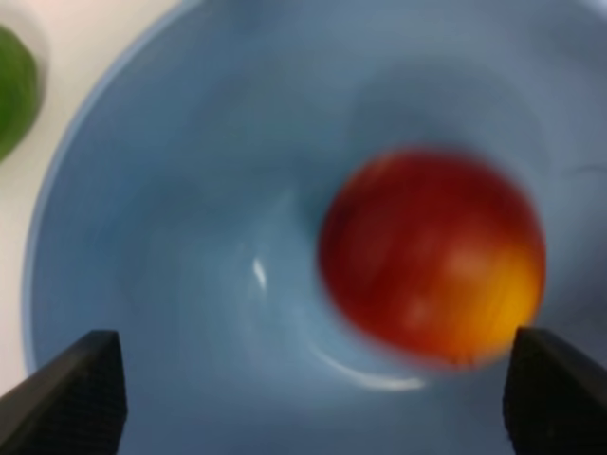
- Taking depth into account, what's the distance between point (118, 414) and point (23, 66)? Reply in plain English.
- Close to 176 mm.
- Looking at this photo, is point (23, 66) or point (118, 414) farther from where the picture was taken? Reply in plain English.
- That's point (23, 66).
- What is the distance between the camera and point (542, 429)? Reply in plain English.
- It's about 106 mm away.
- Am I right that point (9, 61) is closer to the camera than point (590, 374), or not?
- no
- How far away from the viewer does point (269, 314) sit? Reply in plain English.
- It's 245 mm away.
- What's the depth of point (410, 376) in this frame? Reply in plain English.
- The camera is 247 mm from point (410, 376).
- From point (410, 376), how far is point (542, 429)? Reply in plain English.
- That's roughly 144 mm.
